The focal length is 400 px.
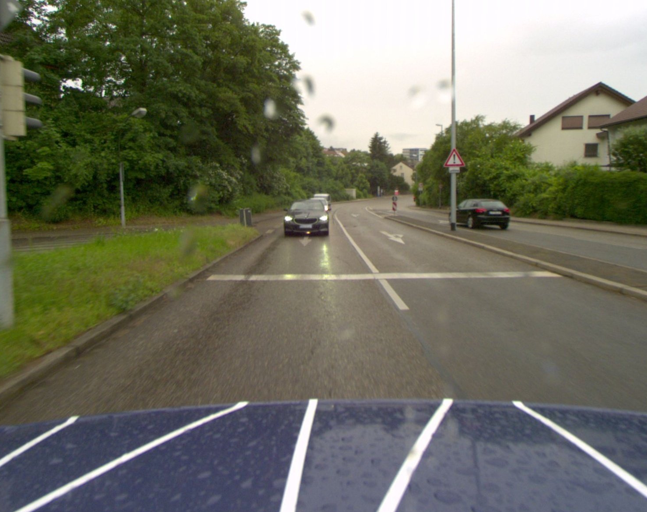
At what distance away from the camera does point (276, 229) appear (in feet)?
67.1

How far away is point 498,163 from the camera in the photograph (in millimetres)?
32994

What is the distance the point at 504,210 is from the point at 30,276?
1674cm

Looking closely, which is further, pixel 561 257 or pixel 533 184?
pixel 533 184

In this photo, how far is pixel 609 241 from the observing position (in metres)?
15.4

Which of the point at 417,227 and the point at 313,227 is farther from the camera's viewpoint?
the point at 417,227

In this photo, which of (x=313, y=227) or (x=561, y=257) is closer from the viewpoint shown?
(x=561, y=257)

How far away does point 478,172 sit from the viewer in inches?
1365

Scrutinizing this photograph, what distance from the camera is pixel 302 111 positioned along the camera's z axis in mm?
34362

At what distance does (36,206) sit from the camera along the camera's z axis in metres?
17.5

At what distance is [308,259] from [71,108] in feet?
60.1

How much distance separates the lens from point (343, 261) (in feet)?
35.6

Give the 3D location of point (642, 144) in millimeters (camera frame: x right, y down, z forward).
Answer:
(18114, -6382, 22506)

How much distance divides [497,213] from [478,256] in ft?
24.2

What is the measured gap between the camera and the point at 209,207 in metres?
26.4

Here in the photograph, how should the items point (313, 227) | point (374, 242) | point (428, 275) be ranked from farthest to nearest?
point (313, 227), point (374, 242), point (428, 275)

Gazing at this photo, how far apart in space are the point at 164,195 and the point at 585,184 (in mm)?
23551

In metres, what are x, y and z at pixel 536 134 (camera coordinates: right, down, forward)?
(22.86, -13.07, 42.03)

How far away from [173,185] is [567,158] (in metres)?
39.8

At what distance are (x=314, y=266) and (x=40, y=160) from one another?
547 inches

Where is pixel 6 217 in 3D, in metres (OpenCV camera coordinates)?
(-13.54, -1.64, 16.53)

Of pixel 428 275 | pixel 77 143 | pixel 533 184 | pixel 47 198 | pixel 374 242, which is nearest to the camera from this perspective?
pixel 428 275

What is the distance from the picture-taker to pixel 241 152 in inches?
1258
